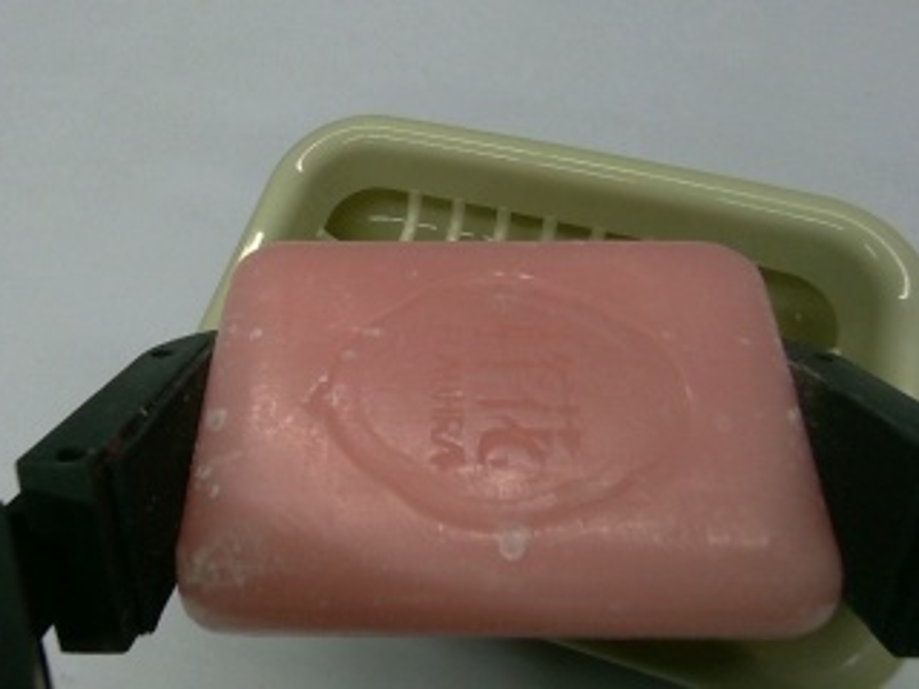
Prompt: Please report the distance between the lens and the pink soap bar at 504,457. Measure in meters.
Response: Roughly 0.07 m from the viewpoint.

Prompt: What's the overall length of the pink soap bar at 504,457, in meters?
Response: I'd say 0.07 m.

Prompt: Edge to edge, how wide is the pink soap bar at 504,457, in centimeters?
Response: Roughly 5 cm.

